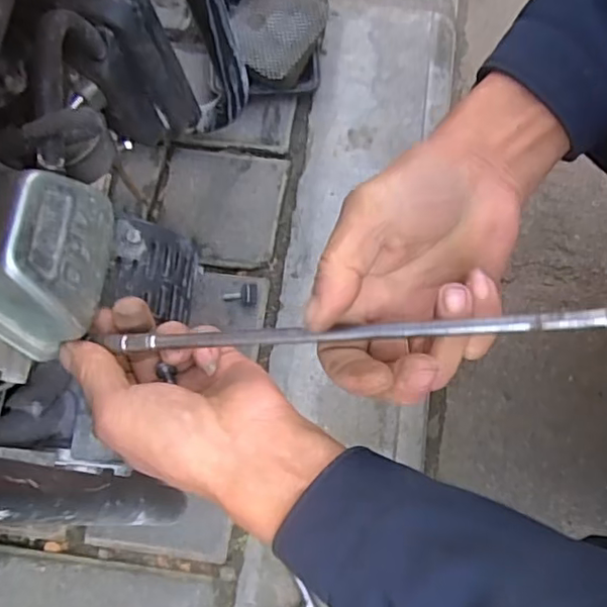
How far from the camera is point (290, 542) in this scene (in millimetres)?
268

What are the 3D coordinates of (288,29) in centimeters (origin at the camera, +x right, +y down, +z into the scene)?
(-1.3, -26.4, 59.9)

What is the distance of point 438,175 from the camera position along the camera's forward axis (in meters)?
0.280

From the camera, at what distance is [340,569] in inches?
10.02

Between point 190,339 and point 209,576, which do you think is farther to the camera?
point 209,576

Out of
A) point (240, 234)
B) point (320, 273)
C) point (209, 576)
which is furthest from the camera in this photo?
point (240, 234)

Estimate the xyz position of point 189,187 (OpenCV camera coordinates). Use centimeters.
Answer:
(-10.9, -11.2, 60.3)

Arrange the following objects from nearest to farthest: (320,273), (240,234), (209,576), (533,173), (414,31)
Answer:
1. (320,273)
2. (533,173)
3. (209,576)
4. (240,234)
5. (414,31)

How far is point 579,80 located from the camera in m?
0.297

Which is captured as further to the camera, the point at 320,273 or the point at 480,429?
the point at 480,429

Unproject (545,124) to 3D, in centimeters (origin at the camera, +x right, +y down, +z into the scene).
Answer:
(12.6, -9.3, 30.6)

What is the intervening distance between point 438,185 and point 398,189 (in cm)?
2.2

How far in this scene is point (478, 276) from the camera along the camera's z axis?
288mm

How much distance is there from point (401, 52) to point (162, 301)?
15.10 inches

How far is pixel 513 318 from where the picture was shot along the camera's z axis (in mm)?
265

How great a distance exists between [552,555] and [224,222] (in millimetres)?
426

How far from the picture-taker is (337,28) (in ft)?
2.119

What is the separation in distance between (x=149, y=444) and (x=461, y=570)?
151mm

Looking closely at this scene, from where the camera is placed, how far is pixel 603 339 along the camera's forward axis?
0.667 m

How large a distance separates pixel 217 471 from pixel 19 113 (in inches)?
8.11

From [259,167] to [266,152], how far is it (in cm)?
2.1

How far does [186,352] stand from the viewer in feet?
1.087
